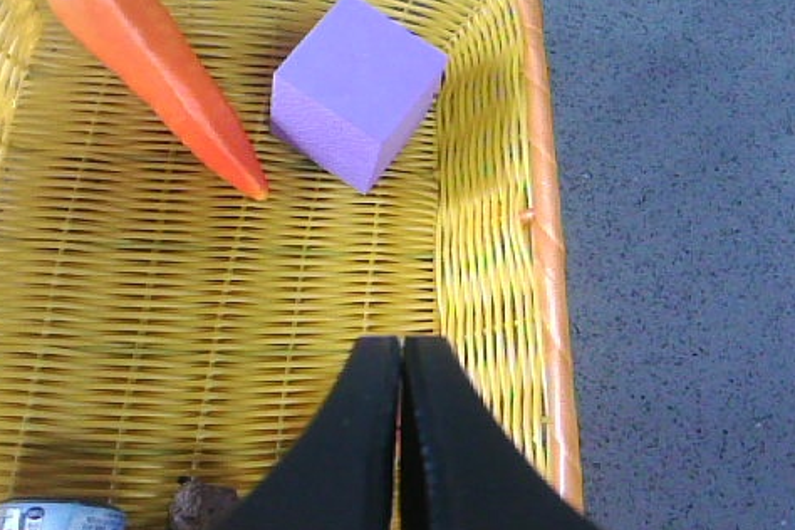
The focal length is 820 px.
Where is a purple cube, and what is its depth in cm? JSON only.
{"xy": [356, 88], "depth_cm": 37.3}
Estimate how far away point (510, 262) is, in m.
0.377
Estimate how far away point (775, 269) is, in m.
0.467
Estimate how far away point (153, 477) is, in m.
0.345
